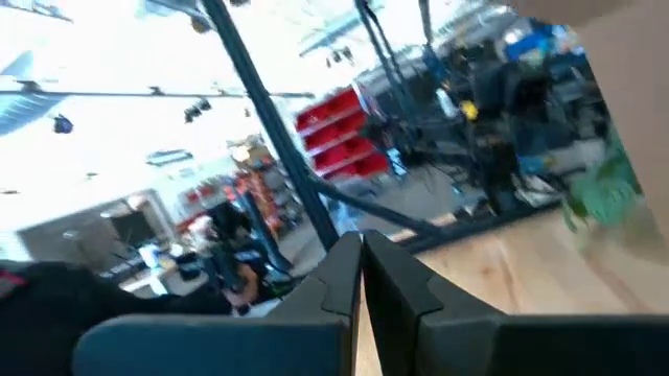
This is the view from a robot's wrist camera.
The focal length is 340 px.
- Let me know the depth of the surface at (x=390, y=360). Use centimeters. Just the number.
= 7.5
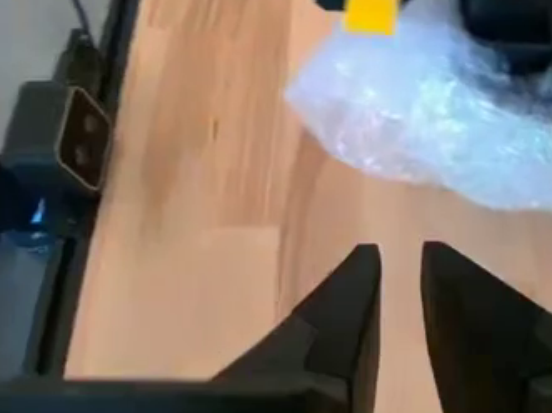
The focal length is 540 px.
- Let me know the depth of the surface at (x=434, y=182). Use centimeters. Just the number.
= 27.8
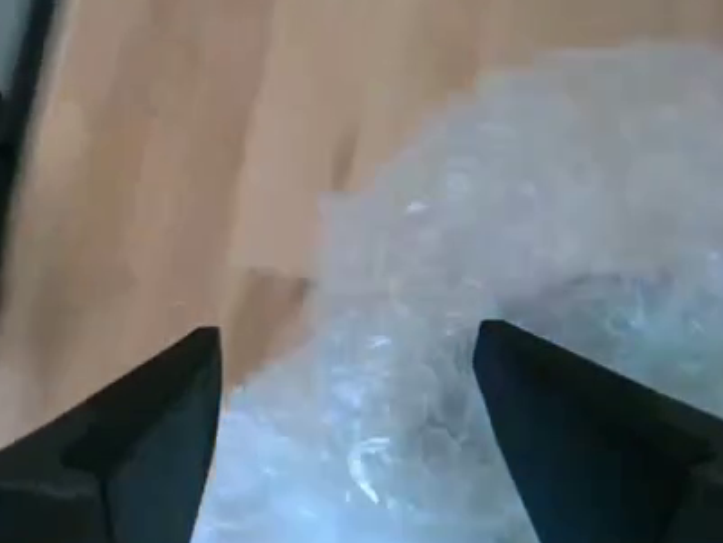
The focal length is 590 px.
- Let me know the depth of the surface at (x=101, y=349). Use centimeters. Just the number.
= 22.9
